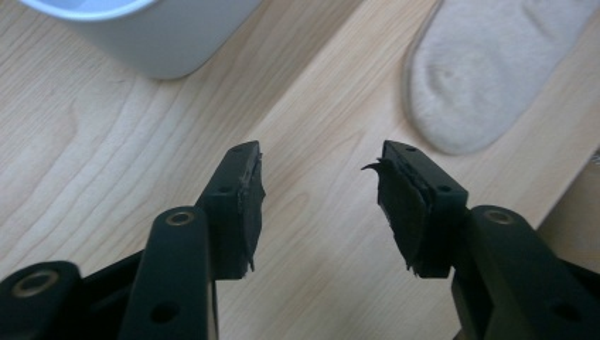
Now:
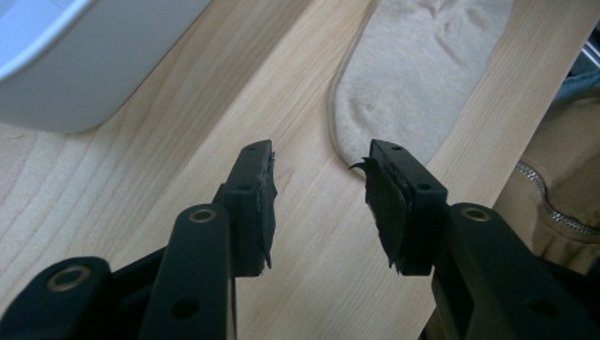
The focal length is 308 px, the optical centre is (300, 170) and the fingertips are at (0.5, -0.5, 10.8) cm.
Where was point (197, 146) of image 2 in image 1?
[274, 102]
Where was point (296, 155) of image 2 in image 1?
[367, 118]
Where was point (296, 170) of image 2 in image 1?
[366, 133]
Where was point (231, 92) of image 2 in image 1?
[310, 53]
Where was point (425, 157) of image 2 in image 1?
[499, 131]
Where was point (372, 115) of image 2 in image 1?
[449, 82]
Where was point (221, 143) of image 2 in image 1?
[297, 101]
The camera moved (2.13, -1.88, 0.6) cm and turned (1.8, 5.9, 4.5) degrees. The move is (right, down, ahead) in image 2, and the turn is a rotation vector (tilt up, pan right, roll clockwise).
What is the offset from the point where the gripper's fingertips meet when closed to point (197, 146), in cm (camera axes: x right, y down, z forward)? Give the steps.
In image 1: (274, 102)
Lens distortion: small
Corrected for the turn = (274, 102) rotated by (-1.8, -5.9, -4.5) degrees = (237, 115)
Parallax in x = 237 − 197 = 40 px
Pixels from centre = 237 − 300 = -63 px
Depth = (focal length × move right − pixels from centre × move ahead) ÷ parallax = (308 × 2.13 − (-63) × 0.6) ÷ 40 = (656.04 − (-37.8)) ÷ 40 = 693.84 ÷ 40 = 17.3 cm
Right of the camera = (x − centre x) × depth ÷ focal length = (197 − 300) × 17.3 ÷ 308 = -5.8 cm
Down from the camera = (y − centre y) × depth ÷ focal length = (146 − 170) × 17.3 ÷ 308 = -1.3 cm
Offset = (right, down, depth) − fingertips = (-5.8, -1.3, 17.3) − (0.5, -0.5, 10.8) = (-6.3, -0.8, 6.5) cm
Between the fingers? no
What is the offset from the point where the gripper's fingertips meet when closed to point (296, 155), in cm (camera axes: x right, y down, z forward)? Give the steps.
In image 1: (367, 118)
Lens distortion: small
Corrected for the turn = (367, 118) rotated by (-1.8, -5.9, -4.5) degrees = (330, 125)
Parallax in x = 330 − 296 = 34 px
Pixels from centre = 330 − 300 = 30 px
Depth = (focal length × move right − pixels from centre × move ahead) ÷ parallax = (308 × 2.13 − 30 × 0.6) ÷ 34 = (656.04 − 18) ÷ 34 = 638.04 ÷ 34 = 18.8 cm
Right of the camera = (x − centre x) × depth ÷ focal length = (296 − 300) × 18.8 ÷ 308 = -0.2 cm
Down from the camera = (y − centre y) × depth ÷ focal length = (155 − 170) × 18.8 ÷ 308 = -0.9 cm
Offset = (right, down, depth) − fingertips = (-0.2, -0.9, 18.8) − (0.5, -0.5, 10.8) = (-0.7, -0.4, 8.0) cm
Between the fingers? no
